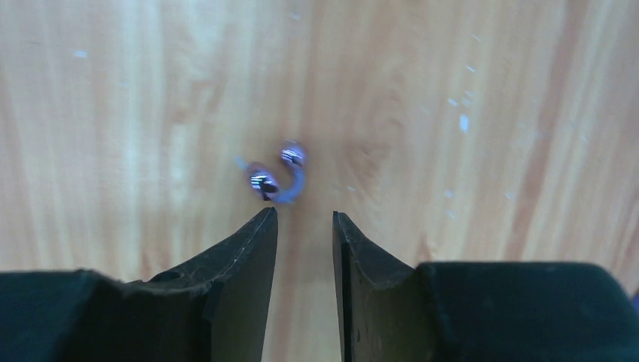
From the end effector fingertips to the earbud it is 1 inch.
